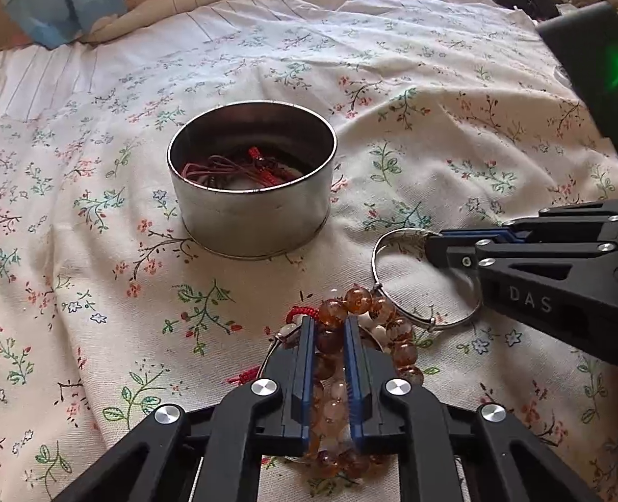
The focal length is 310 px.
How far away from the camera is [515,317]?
0.093 meters

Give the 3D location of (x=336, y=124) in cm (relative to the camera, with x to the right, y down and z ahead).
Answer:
(2.2, -10.5, 24.7)

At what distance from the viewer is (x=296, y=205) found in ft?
0.520

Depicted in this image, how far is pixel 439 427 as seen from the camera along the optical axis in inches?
2.34

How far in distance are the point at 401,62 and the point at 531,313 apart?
0.924ft

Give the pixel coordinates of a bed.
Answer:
(429, 84)

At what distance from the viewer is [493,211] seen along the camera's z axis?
0.584ft

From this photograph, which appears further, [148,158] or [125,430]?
[148,158]

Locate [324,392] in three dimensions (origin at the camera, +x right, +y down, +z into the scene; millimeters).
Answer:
(5, 52, 108)

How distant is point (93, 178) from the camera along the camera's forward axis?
0.716ft

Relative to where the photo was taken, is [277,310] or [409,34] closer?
[277,310]

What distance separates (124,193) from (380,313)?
0.650 ft

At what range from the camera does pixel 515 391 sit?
0.103m

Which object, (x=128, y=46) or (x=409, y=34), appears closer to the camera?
(x=409, y=34)

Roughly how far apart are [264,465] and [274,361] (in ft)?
0.172

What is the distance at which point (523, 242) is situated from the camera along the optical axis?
0.426ft

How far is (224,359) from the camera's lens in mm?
138

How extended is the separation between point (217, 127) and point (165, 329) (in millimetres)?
134
